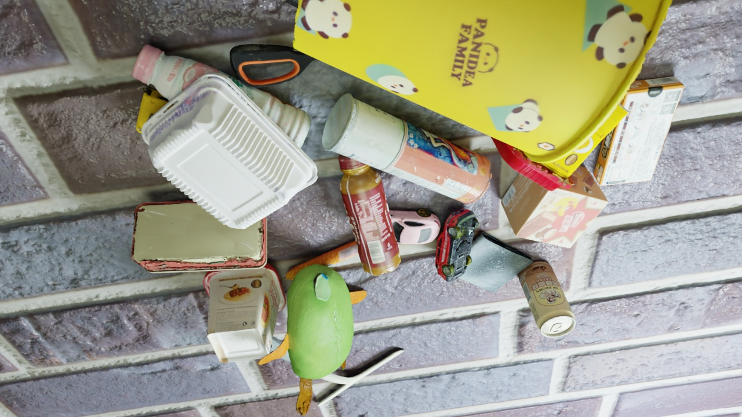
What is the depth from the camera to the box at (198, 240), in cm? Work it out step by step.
Opposite edges: (132, 237), (267, 234)
True size across the view ≈ 18.0 cm
Size in the image = √((267 - 132)² + (237 - 234)²) = 135 px
Focal length ≈ 530 px
Distance from the camera = focal length × true size / size in the image = 530 × 18.0 / 135 = 70.7 cm
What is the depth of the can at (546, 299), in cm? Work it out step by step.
Opposite edges: (530, 263), (562, 335)
True size across the view ≈ 12.6 cm
Size in the image = √((562 - 530)² + (335 - 263)²) = 79 px
Distance from the camera = focal length × true size / size in the image = 530 × 12.6 / 79 = 84.5 cm
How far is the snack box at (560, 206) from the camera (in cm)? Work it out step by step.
Opposite edges: (500, 202), (607, 202)
True size across the view ≈ 15.0 cm
Size in the image = 607 - 500 = 107 px
Distance from the camera = focal length × true size / size in the image = 530 × 15.0 / 107 = 74.3 cm
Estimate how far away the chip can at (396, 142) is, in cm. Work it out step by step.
Opposite edges: (327, 117), (486, 190)
True size across the view ≈ 21.8 cm
Size in the image = √((486 - 327)² + (190 - 117)²) = 175 px
Distance from the camera = focal length × true size / size in the image = 530 × 21.8 / 175 = 66.0 cm
